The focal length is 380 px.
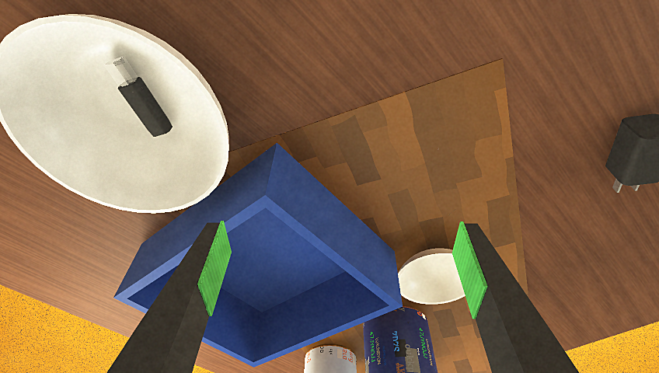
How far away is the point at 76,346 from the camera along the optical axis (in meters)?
1.769

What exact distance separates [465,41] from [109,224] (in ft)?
1.090

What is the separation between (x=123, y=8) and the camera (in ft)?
0.745

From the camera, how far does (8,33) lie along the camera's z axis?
0.780 feet

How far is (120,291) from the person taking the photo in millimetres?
314

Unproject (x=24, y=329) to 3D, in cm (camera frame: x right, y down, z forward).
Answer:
(-134.9, 63.1, 167.7)

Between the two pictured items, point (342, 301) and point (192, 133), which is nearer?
point (192, 133)

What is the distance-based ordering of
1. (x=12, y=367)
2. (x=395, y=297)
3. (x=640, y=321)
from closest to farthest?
1. (x=395, y=297)
2. (x=640, y=321)
3. (x=12, y=367)

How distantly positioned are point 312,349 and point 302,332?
130mm

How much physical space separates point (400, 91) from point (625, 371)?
90.86 inches

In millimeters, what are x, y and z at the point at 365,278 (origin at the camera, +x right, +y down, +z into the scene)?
(28, 71, 294)

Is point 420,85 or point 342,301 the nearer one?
point 420,85

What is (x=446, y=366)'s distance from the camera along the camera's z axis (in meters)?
0.513

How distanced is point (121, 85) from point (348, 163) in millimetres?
164

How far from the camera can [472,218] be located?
0.333 meters

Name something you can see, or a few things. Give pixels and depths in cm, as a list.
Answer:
- bin (275, 262): 37.2 cm
- can (399, 343): 38.3 cm
- plug (138, 96): 24.6 cm
- bowl (98, 123): 27.2 cm

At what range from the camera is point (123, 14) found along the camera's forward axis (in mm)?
229

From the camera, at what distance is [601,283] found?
391 mm
